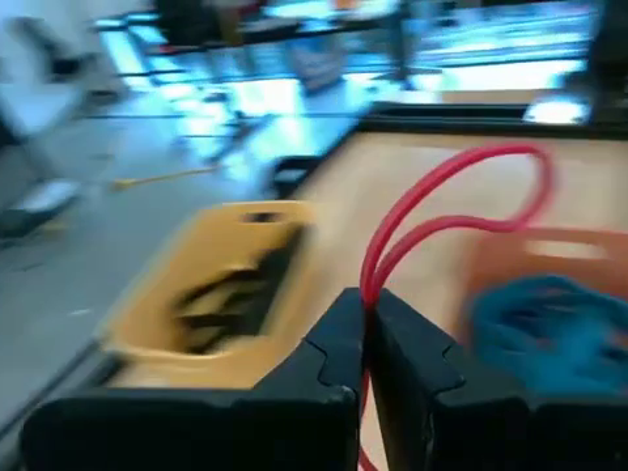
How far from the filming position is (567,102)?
2.031 feet

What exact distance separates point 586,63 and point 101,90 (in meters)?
4.295

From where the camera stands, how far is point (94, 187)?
3197 millimetres

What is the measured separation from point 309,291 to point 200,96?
345.2 centimetres

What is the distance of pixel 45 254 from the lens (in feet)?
8.297

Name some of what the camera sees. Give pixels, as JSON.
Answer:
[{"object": "red rubber band", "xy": [461, 196]}]

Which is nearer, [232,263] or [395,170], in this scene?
[232,263]

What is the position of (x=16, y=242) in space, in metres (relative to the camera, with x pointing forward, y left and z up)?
(2.761, 1.938, -0.048)

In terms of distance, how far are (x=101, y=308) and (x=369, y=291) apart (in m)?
2.122

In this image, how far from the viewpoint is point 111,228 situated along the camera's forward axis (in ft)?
8.495

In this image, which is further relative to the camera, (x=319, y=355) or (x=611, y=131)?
(x=611, y=131)

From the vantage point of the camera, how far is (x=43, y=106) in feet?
12.162

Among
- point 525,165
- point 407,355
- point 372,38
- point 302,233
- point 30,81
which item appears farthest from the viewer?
point 30,81

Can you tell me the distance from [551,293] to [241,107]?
3.422m

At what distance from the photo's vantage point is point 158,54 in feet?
10.984

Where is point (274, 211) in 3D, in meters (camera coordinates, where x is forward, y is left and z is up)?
(0.460, 0.043, 0.026)

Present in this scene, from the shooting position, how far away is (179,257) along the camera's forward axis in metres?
0.455

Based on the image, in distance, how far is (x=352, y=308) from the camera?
3.75 inches
